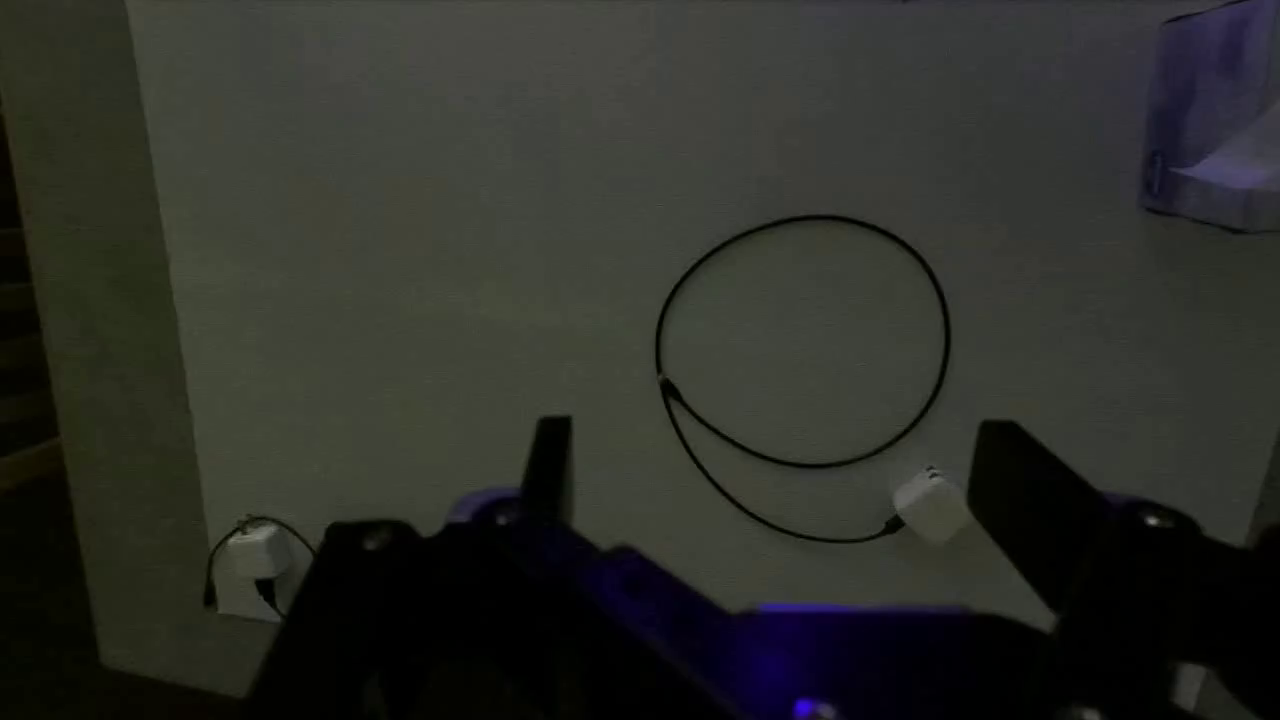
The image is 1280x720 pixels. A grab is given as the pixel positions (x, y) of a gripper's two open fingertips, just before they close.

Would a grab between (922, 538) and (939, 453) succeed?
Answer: Yes

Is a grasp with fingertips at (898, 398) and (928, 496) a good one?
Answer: No

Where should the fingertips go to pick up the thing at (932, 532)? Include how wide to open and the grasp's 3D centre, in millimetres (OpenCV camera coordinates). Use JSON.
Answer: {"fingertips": [[885, 513], [960, 490]], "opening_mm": 60, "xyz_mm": [220, 110, 581]}

